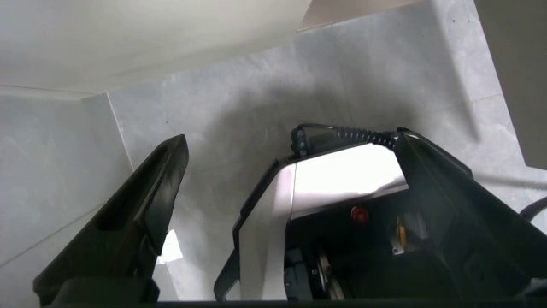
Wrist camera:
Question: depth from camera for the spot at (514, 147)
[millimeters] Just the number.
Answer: 748

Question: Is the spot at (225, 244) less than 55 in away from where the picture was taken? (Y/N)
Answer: Y

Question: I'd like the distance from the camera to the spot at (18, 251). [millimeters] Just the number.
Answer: 373

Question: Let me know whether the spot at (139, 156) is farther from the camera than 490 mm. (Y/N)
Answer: Y

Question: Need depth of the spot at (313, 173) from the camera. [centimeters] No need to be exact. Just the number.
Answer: 48

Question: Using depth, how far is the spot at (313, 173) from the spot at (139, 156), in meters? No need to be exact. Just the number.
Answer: 0.47

